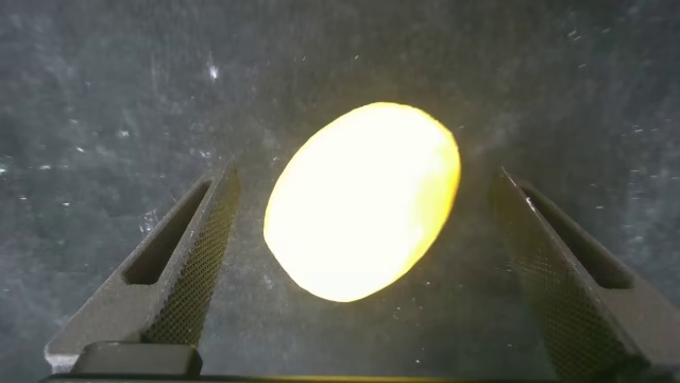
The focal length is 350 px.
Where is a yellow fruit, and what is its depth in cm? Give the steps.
Pixel: (359, 205)
Edges: (290, 273), (440, 123)
Apparent size = √((440 − 290)² + (273 − 123)²) = 212 px
True size ≈ 7.8 cm
Distance = focal length × true size ÷ apparent size = 350 × 7.8 ÷ 212 = 12.9 cm
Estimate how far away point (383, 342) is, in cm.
19.4
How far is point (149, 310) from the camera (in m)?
0.073
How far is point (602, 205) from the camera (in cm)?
16.3
